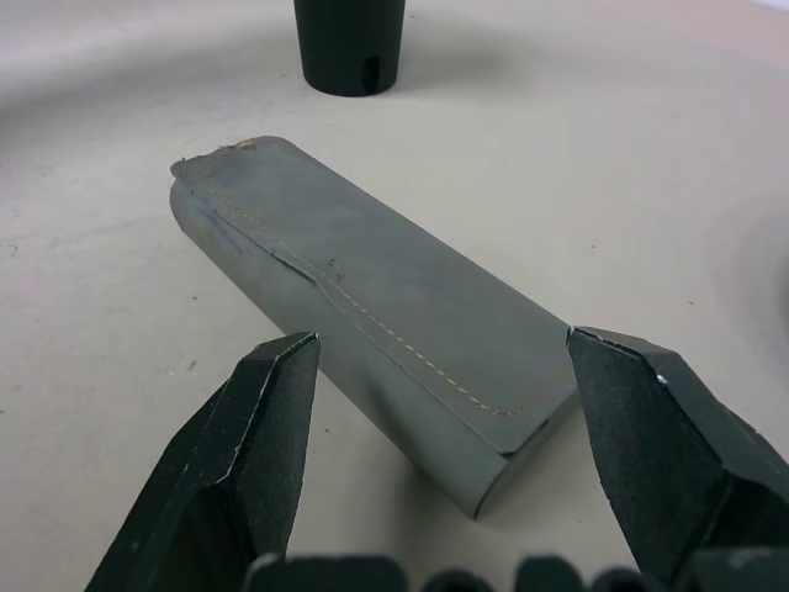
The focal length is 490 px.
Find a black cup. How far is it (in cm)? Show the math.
Position in the image: (349, 37)
Endpoints: (300, 48), (398, 48)
Apparent span = 398 - 300 = 98 px
True span ≈ 5.0 cm
Depth = focal length * true span / apparent span = 490 * 5.0 / 98 = 25.0 cm
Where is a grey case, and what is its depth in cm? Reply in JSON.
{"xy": [456, 364], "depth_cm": 11.0}
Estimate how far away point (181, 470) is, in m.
0.06
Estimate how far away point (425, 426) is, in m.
0.10
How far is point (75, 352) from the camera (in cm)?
13.8
